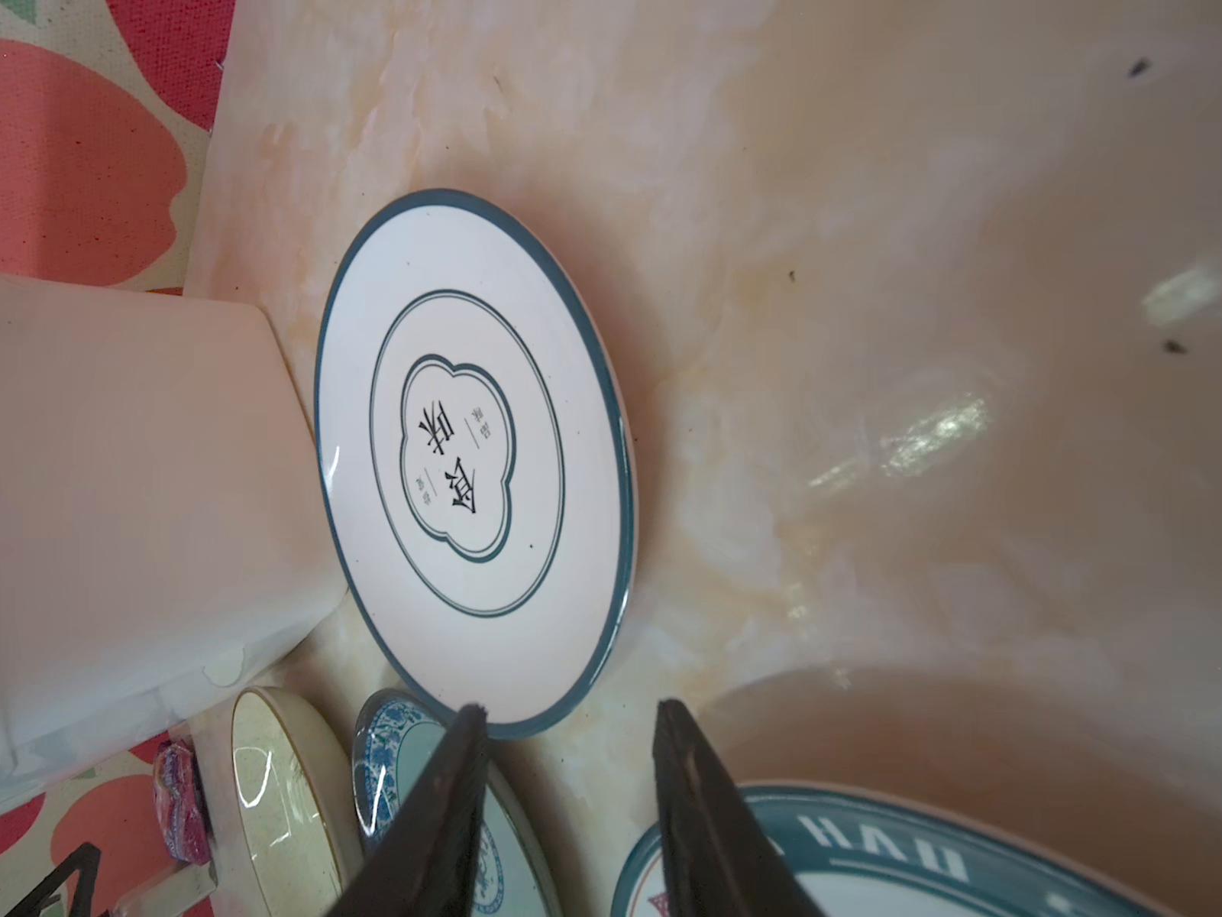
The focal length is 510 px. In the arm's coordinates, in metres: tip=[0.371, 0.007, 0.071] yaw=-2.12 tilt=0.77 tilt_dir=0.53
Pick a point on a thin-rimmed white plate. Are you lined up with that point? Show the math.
Thin-rimmed white plate: at (469, 468)
Where the gripper would land, going straight down: (709, 622)
Offset right in the picture ≈ -0.096 m
Offset up in the picture ≈ 0.029 m
Picture right, in the arm's axes = (cos(yaw), sin(yaw)) = (cos(-2.12), sin(-2.12)) = (-0.522, -0.853)
Picture up, in the arm's axes = (-sin(yaw), cos(yaw)) = (0.853, -0.522)
Move = offset right × picture right + offset up × picture up = -0.096 × (-0.522, -0.853) + 0.029 × (0.853, -0.522) = (0.075, 0.067) m
Goal = tip + move = (0.371, 0.007) + (0.075, 0.067) = (0.446, 0.074) m
Length of the move = √(0.075² + 0.067²) = 0.101 m
Lined up (within 0.02 m)? 0.101 ≥ 0.02, so no
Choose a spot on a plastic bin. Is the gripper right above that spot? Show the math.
Plastic bin: at (26, 475)
Where the gripper would land, going straight down: (709, 622)
Offset right in the picture ≈ -0.212 m
Offset up in the picture ≈ 0.026 m
Picture right, in the arm's axes = (cos(yaw), sin(yaw)) = (cos(-2.12), sin(-2.12)) = (-0.522, -0.853)
Picture up, in the arm's axes = (-sin(yaw), cos(yaw)) = (0.853, -0.522)
Move = offset right × picture right + offset up × picture up = -0.212 × (-0.522, -0.853) + 0.026 × (0.853, -0.522) = (0.133, 0.167) m
Goal = tip + move = (0.371, 0.007) + (0.133, 0.167) = (0.504, 0.174) m
Length of the move = √(0.133² + 0.167²) = 0.213 m
Lined up (within 0.02 m)? 0.213 ≥ 0.02, so no
